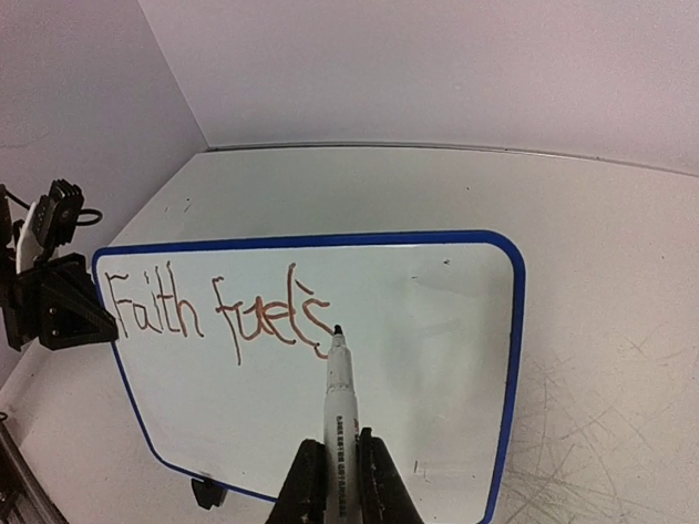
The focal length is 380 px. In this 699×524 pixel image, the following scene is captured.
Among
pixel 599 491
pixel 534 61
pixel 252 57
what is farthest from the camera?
pixel 252 57

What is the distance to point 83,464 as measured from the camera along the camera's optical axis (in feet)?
1.103

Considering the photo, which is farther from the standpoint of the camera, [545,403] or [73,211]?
[545,403]

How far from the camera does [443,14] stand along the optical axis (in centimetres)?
45.7

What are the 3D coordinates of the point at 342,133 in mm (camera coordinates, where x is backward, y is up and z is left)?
(-700, 245, 12)

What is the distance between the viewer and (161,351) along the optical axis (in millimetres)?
248

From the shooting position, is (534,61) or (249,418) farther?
(534,61)

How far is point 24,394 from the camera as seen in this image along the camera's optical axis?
1.430 feet

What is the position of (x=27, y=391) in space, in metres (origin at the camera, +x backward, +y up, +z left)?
(-0.440, -0.212, 0.523)

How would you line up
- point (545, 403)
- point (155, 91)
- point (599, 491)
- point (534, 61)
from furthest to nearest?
point (155, 91) > point (534, 61) > point (545, 403) > point (599, 491)

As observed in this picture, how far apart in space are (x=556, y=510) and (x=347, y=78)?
2.157 ft

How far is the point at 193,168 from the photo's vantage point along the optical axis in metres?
0.783

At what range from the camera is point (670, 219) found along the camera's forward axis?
0.367 m

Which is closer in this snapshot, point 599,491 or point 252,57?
point 599,491

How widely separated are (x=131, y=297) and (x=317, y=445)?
21.7 centimetres

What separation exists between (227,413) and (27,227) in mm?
228

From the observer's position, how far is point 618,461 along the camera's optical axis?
0.227 metres

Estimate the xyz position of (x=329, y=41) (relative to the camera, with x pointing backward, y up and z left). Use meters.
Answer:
(-0.562, 0.366, 0.031)

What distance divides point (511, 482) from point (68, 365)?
1.953 feet

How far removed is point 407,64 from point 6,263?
59.2 cm

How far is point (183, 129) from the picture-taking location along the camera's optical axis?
0.815 m

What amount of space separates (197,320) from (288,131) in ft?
1.998

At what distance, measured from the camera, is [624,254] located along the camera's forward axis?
0.358m
